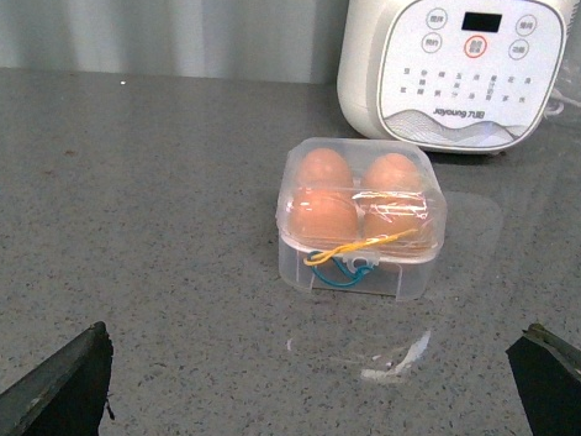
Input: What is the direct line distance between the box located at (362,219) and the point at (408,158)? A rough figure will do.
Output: 7 centimeters
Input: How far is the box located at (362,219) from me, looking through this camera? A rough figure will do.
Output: 29 centimeters
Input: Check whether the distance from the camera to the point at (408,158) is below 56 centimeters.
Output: yes
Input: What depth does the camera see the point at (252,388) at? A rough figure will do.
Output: 24 centimeters
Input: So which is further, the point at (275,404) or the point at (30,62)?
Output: the point at (30,62)
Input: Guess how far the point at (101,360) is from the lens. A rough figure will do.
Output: 9 centimeters
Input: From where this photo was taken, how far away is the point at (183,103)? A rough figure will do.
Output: 62 centimeters
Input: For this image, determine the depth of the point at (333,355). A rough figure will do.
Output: 26 centimeters
